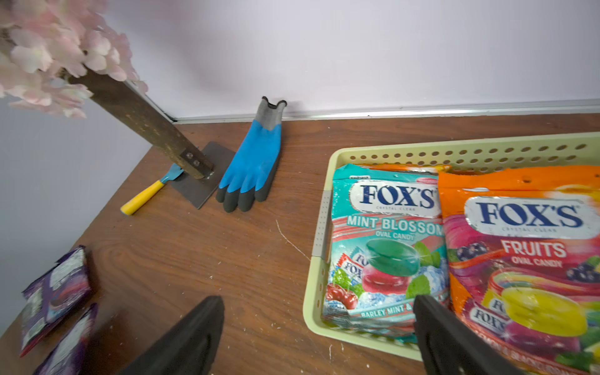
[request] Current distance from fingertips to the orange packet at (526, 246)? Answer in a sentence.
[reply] That's about 20.8cm.
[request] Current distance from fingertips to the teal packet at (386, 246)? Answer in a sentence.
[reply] That's about 14.4cm.
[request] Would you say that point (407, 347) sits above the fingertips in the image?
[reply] No.
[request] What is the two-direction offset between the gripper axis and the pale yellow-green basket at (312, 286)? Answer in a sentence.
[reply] It's 0.3cm to the right and 9.7cm down in the gripper's frame.
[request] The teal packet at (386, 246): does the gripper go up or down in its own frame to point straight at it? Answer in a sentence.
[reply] In the tool frame, the vertical direction toward the teal packet at (386, 246) is down.
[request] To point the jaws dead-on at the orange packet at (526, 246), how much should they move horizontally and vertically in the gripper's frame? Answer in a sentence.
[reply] Aligning the claw with the orange packet at (526, 246) in the gripper frame takes 18.8cm to the right and 3.5cm down.
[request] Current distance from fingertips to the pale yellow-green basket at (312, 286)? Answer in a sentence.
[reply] That's about 13.4cm.
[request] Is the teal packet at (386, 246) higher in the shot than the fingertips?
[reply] Yes.
